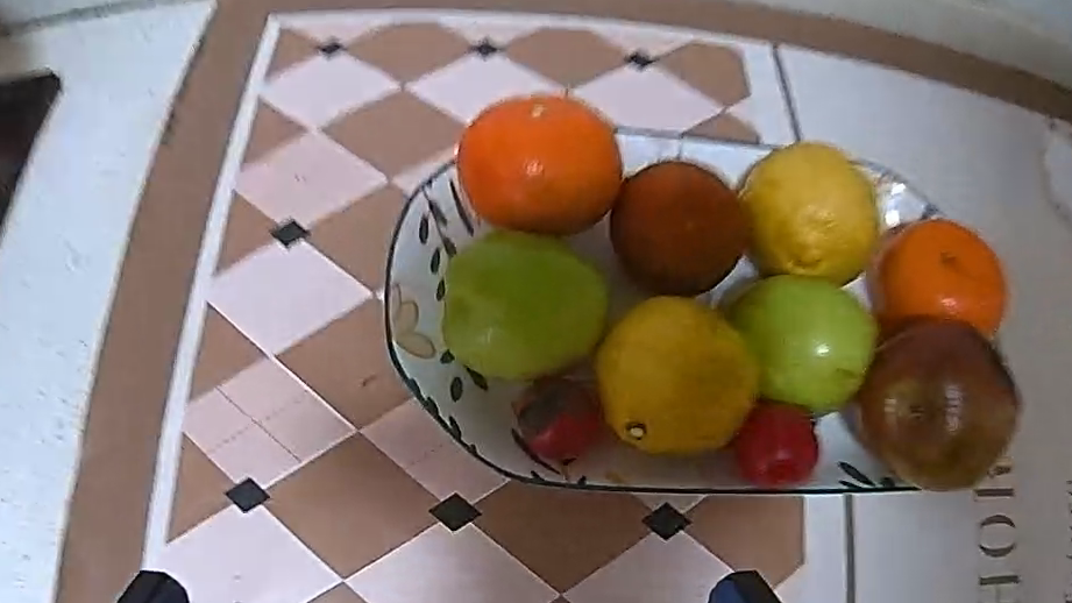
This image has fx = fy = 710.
Is the orange seen at x=538, y=165 narrow enough for the fingers, given they open to 3 centimetres? No.
If the orange seen at x=538, y=165 were slid to the oval plate seen at x=473, y=408, which way would it move in the image, down or up? Down.
